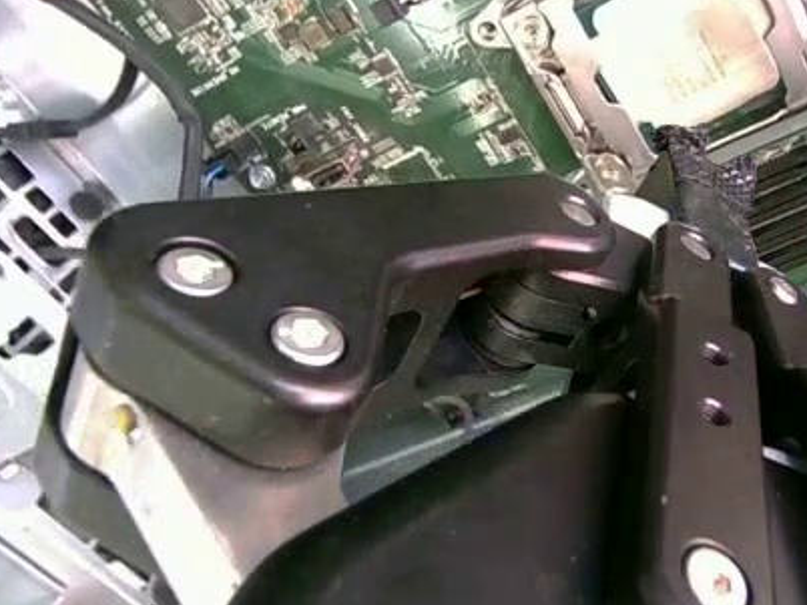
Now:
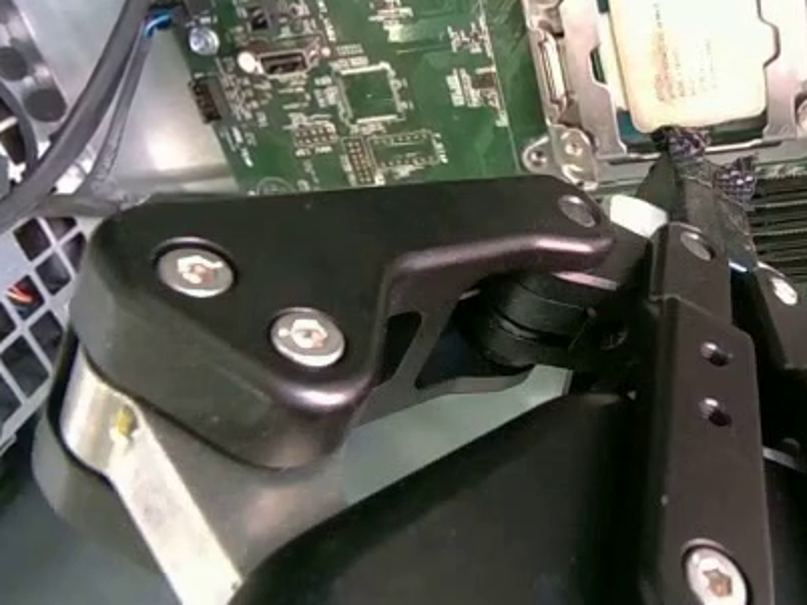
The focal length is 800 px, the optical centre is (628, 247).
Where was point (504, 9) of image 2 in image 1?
[505, 63]
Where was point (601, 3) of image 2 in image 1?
[588, 29]
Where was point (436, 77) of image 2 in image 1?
[466, 145]
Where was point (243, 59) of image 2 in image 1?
[296, 182]
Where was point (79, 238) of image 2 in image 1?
hidden
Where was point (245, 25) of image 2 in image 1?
[289, 152]
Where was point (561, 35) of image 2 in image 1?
[562, 70]
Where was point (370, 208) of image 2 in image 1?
on the gripper
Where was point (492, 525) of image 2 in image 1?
on the gripper
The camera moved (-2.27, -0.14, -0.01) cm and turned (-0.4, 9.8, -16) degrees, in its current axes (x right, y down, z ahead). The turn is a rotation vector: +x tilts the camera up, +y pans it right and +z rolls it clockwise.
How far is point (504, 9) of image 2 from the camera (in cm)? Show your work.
Same point in image 1: (505, 63)
Lens distortion: small
With the camera's turn undone = (505, 63) rotated by (0.4, -9.8, 16) degrees = (421, 3)
Parallax in x = 421 − 504 = -83 px
Pixels from centre = 421 − 628 = -207 px
Depth = (focal length × move right − pixels from centre × move ahead) / parallax = (800 × (-2.27) − (-207) × (-0.01)) / (-83) = (-1816 − 2.07) / (-83) = -1818.07 / (-83) = 21.9 cm
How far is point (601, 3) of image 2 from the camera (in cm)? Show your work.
Same point in image 1: (588, 29)
Lens distortion: small
With the camera's turn undone = (588, 29) rotated by (0.4, -9.8, 16) degrees = (514, -3)
Parallax in x = 514 − 601 = -87 px
Pixels from centre = 514 − 628 = -114 px
Depth = (focal length × move right − pixels from centre × move ahead) / parallax = (800 × (-2.27) − (-114) × (-0.01)) / (-87) = (-1816 − 1.14) / (-87) = -1817.14 / (-87) = 20.9 cm
